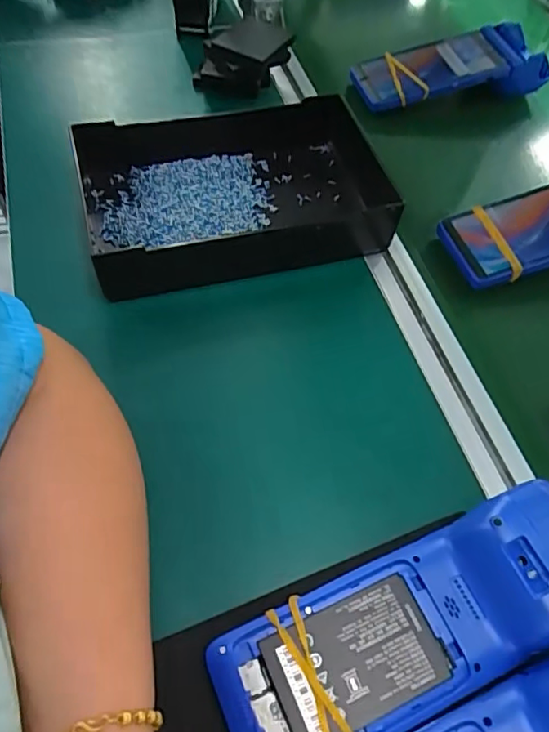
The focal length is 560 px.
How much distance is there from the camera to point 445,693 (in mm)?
297

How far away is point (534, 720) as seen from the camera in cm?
29.0

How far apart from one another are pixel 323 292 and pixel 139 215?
17.6 centimetres

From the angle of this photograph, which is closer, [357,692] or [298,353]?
[357,692]

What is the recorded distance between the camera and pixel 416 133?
690 mm

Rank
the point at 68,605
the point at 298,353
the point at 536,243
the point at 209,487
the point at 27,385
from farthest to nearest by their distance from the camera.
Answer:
the point at 536,243, the point at 298,353, the point at 209,487, the point at 27,385, the point at 68,605

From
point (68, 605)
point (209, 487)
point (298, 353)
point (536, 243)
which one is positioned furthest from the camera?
point (536, 243)

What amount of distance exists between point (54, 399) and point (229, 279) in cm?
20.8

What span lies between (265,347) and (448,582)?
0.699 ft

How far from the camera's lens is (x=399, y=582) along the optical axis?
0.324 m

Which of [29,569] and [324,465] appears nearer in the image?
[29,569]

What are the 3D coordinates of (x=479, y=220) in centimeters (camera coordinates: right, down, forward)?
(18.8, -13.4, 51.8)

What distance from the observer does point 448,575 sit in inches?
12.81

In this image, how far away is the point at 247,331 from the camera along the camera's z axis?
0.452m

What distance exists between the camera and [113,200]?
49.8 cm

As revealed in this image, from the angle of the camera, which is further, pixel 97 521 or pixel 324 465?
pixel 324 465

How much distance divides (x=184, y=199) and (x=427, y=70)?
38.0 centimetres

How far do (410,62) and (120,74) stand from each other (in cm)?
33.9

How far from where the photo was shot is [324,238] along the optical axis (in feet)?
1.507

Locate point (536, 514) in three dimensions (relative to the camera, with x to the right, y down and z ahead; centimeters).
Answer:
(14.7, 8.3, 31.6)

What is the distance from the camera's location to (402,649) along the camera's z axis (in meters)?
0.305

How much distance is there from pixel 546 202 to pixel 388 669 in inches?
16.73

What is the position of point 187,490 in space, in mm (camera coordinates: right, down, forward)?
(-61, 88, 395)
